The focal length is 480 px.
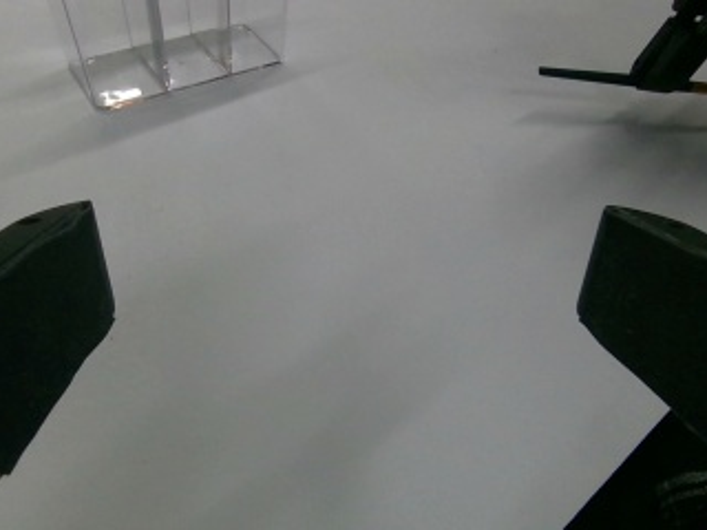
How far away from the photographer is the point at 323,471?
16.7 centimetres

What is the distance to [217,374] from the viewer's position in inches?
7.17

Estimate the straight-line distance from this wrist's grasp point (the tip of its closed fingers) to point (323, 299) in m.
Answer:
0.11

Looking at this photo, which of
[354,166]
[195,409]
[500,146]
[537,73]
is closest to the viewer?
[195,409]

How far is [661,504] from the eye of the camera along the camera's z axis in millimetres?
184

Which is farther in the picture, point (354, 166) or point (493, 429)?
point (354, 166)

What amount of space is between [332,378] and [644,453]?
12.4 centimetres

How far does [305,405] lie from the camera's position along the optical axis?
7.11 inches

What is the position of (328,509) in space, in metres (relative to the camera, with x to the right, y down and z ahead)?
(-0.009, 0.082, 0.160)

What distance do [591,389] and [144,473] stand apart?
177 millimetres

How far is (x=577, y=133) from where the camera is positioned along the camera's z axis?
32.2 cm

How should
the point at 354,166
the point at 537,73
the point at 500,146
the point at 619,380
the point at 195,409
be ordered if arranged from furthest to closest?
1. the point at 537,73
2. the point at 500,146
3. the point at 354,166
4. the point at 619,380
5. the point at 195,409

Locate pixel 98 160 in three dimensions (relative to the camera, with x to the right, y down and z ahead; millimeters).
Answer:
(-133, -55, 240)

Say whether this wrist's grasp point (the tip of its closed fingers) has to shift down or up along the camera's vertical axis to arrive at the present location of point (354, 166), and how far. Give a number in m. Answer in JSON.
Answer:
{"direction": "up", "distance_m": 0.050}

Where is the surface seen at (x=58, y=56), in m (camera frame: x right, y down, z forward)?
(-0.187, -0.133, 0.289)

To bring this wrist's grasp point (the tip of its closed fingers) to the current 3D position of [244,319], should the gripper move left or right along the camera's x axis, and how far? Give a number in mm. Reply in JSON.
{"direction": "left", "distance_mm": 43}

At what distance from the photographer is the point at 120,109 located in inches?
10.54

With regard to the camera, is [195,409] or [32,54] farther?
[32,54]

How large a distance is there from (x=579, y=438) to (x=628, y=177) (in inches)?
7.09

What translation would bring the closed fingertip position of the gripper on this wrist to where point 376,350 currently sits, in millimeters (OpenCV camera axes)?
(13, 40, 93)

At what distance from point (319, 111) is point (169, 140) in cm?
9.2

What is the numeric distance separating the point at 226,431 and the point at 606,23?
464 millimetres

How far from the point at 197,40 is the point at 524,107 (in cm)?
21.5

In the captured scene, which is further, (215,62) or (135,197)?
(215,62)

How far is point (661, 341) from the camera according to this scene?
77mm

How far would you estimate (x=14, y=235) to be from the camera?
69mm

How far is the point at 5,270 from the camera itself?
0.06 meters
